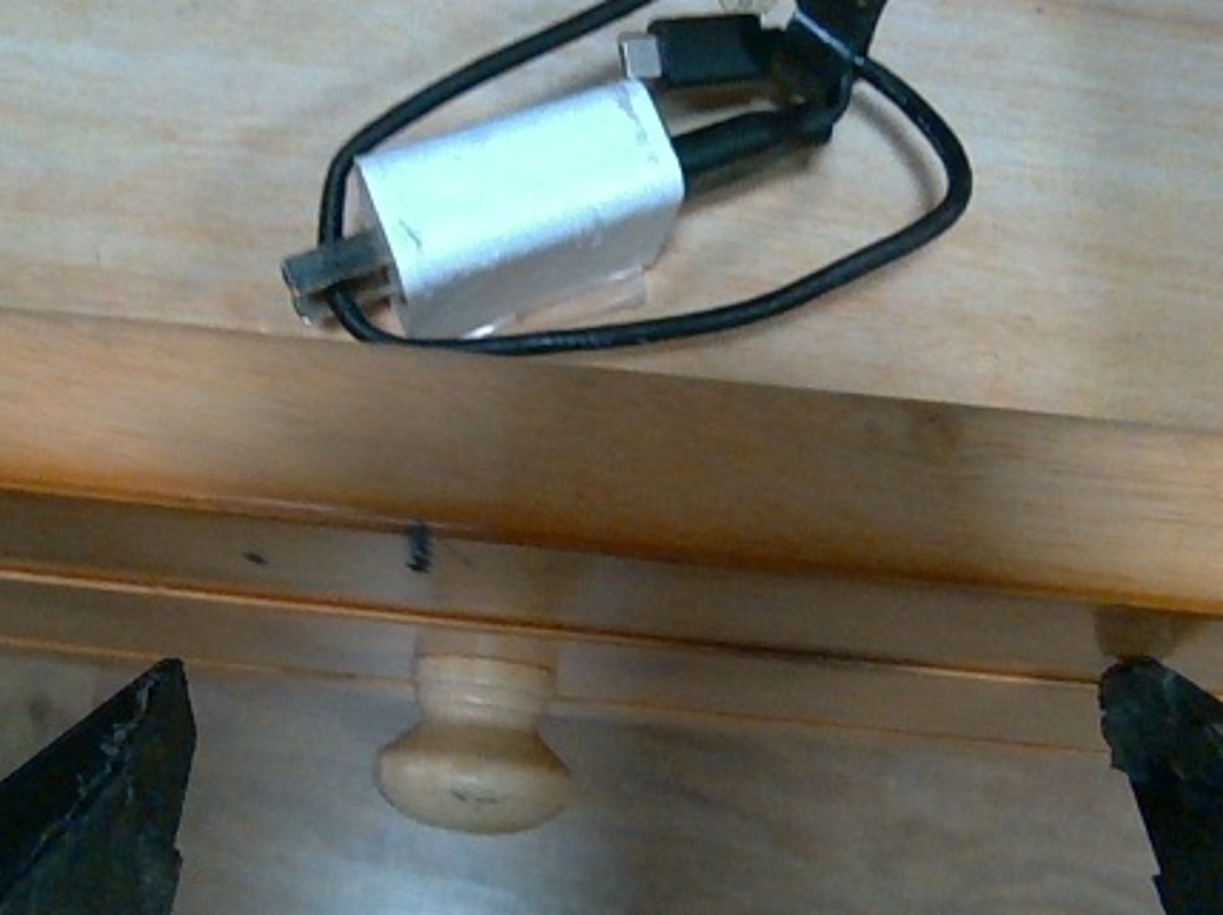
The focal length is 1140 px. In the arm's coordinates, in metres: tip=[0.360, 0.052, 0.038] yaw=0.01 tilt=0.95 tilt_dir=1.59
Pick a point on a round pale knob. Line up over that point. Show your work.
Round pale knob: pixel (474, 771)
Going straight down, the gripper lands at: (635, 686)
Gap right in the picture: about -0.015 m
Gap up in the picture: about -0.004 m
Picture right, in the arm's axes = (cos(yaw), sin(yaw)) = (cos(0.01), sin(0.01)) = (1.000, 0.010)
Picture up, in the arm's axes = (-sin(yaw), cos(yaw)) = (-0.010, 1.000)
Move = gap right * picture right + gap up * picture up = -0.015 * (1.000, 0.010) + (-0.004) * (-0.010, 1.000) = (-0.015, -0.004) m
Target = tip + move = (0.360, 0.052) + (-0.015, -0.004) = (0.345, 0.048) m
Length of the move = sqrt((-0.015)^2 + (-0.004)^2) = 0.016 m
Lined up before moving (within 0.02 m)? 0.016 < 0.02, so yes
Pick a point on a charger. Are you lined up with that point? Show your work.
Charger: pixel (503, 229)
Going straight down, the gripper lands at: (635, 686)
Gap right in the picture: about -0.015 m
Gap up in the picture: about 0.075 m
Picture right, in the arm's axes = (cos(yaw), sin(yaw)) = (cos(0.01), sin(0.01)) = (1.000, 0.010)
Picture up, in the arm's axes = (-sin(yaw), cos(yaw)) = (-0.010, 1.000)
Move = gap right * picture right + gap up * picture up = -0.015 * (1.000, 0.010) + 0.075 * (-0.010, 1.000) = (-0.016, 0.075) m
Target = tip + move = (0.360, 0.052) + (-0.016, 0.075) = (0.344, 0.127) m
Length of the move = sqrt((-0.016)^2 + 0.075^2) = 0.077 m
Lined up (within 0.02 m)? 0.077 >= 0.02, so no
